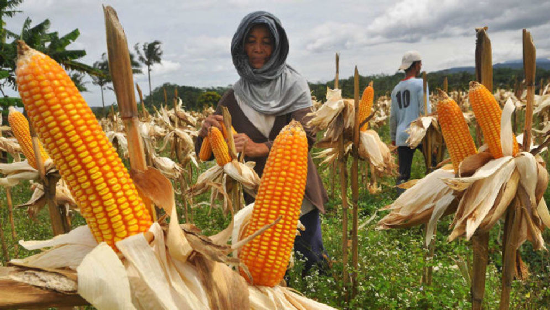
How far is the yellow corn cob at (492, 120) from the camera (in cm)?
143.1
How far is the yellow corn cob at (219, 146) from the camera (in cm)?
244.7
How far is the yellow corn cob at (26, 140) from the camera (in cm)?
189.1
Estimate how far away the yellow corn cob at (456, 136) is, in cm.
149.7
